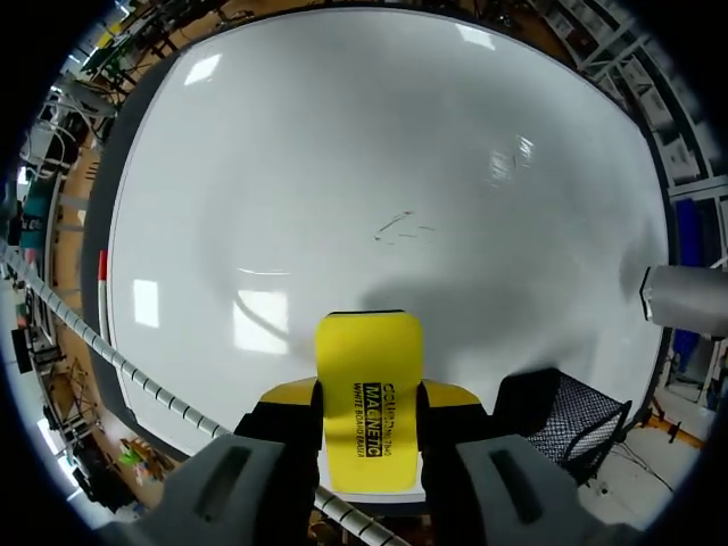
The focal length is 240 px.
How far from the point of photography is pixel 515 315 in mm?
165

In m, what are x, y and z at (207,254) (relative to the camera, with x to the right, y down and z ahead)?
(-0.134, -0.020, 0.164)

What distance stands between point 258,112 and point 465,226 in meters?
0.205

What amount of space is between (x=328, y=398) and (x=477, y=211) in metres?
0.159

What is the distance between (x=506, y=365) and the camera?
6.54 inches

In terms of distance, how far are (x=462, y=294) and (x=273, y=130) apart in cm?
20.1

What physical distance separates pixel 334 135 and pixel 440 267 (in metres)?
0.129

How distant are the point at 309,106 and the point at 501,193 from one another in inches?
6.89

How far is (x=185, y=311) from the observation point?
165 mm

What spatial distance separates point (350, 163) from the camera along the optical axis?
0.163 m

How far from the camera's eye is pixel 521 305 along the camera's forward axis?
0.541 ft

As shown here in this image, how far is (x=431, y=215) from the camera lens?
0.537ft

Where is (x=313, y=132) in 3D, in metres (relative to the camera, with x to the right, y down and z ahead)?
(-0.045, -0.117, 0.162)

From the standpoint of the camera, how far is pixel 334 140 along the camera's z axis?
0.162 m

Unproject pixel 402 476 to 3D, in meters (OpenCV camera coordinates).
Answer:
(0.016, 0.100, 0.090)

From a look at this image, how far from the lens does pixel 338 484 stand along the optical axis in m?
0.090

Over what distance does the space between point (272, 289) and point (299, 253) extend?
0.034m

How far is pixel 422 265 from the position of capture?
6.48 inches
